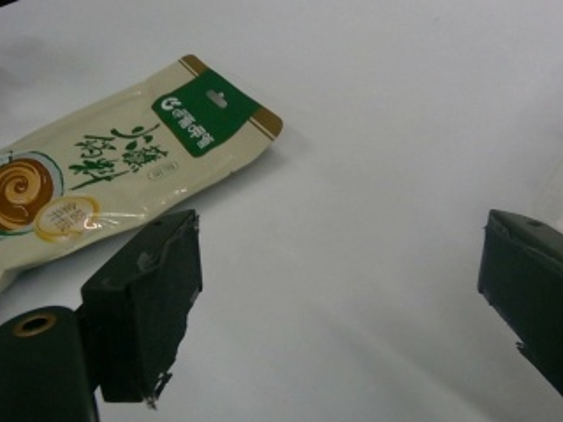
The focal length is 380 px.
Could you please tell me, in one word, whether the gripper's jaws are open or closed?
Open
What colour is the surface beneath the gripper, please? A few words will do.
Pale greyish white
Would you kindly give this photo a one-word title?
Packet
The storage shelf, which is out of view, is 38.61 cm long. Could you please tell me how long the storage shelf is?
The storage shelf is 38.61 cm long.
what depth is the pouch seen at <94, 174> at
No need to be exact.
21 cm
